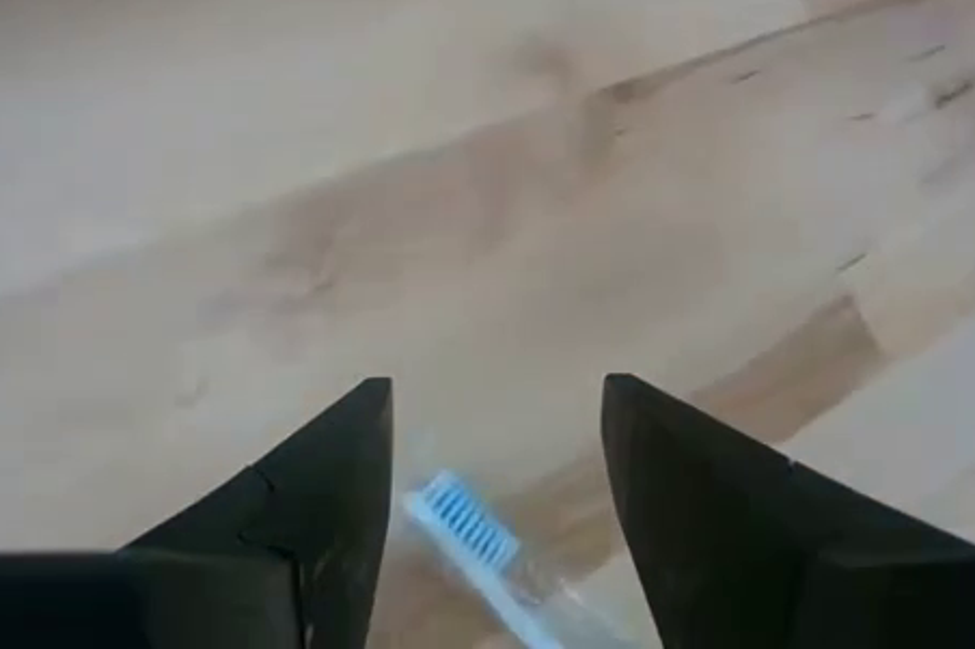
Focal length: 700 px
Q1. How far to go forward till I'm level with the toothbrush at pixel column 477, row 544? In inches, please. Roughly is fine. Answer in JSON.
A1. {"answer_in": 2}

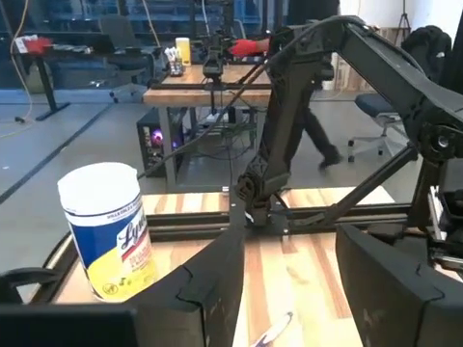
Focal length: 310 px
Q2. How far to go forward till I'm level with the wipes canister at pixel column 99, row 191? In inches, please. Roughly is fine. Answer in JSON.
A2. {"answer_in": 12}

